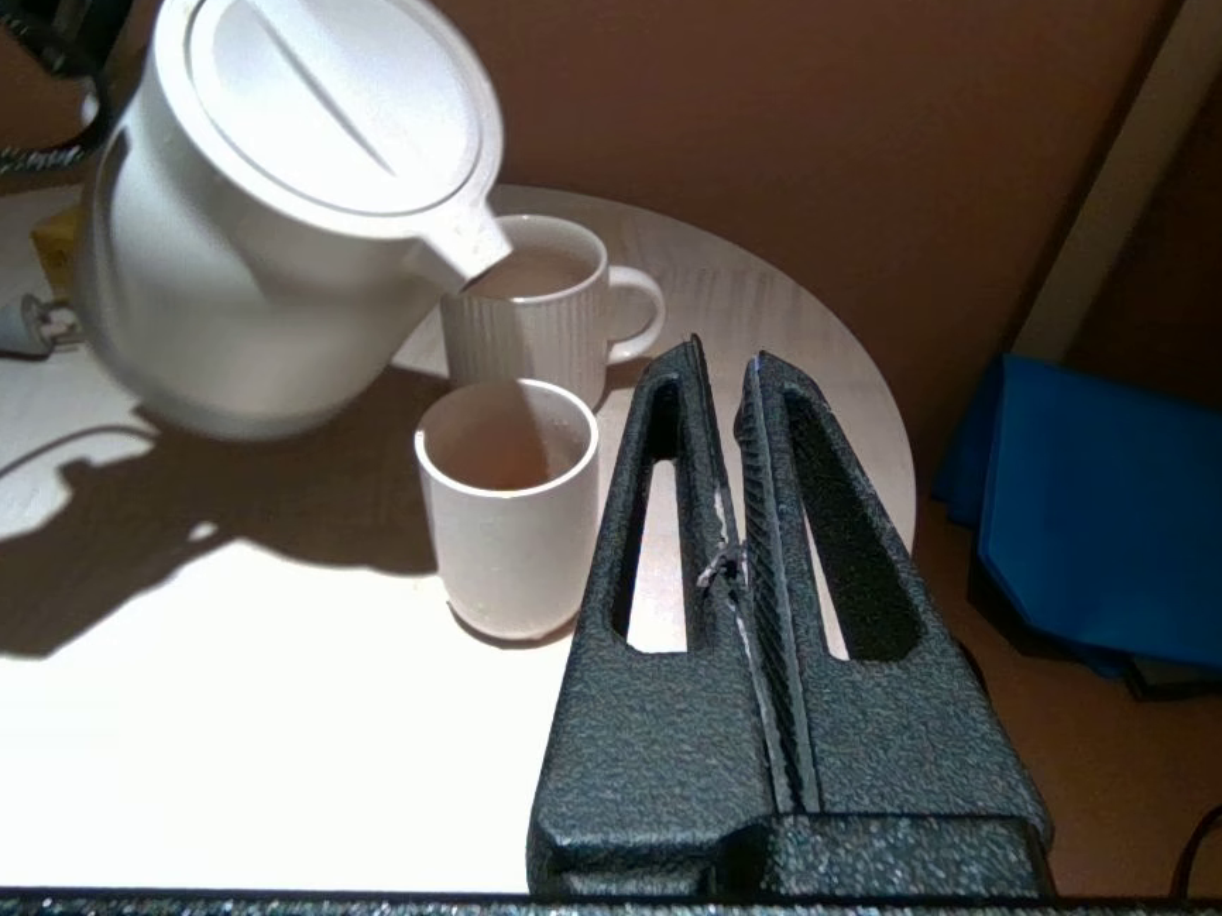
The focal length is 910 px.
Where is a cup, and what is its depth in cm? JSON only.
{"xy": [507, 434], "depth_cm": 38.7}
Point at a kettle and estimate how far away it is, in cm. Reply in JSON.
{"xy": [287, 222], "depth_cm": 27.1}
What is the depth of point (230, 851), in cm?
32.2
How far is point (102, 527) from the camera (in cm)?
44.1
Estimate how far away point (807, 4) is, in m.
0.663
